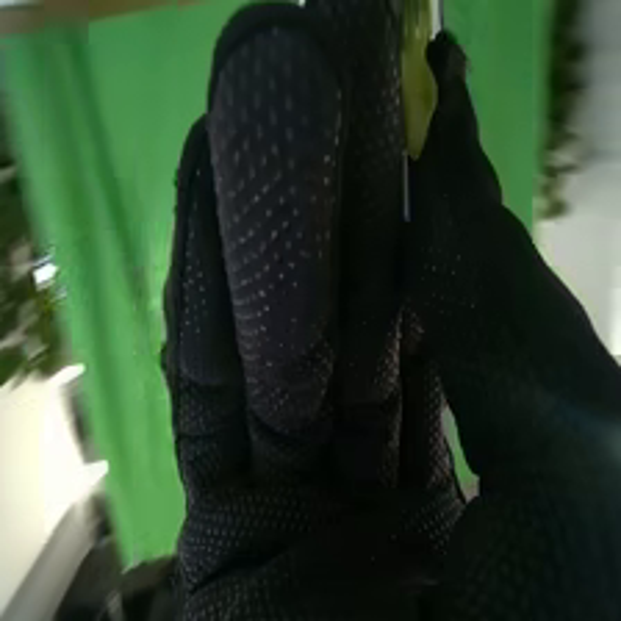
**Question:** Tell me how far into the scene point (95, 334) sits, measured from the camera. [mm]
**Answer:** I'd estimate 1246 mm.

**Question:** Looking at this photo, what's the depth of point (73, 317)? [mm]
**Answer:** About 1218 mm.

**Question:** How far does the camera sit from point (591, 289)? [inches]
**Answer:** Around 97.1 in.

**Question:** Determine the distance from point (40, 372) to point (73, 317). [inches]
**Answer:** About 72.2 in.

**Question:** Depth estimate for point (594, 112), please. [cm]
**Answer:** Looks like 231.0 cm.

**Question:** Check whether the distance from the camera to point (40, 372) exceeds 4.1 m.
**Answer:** no

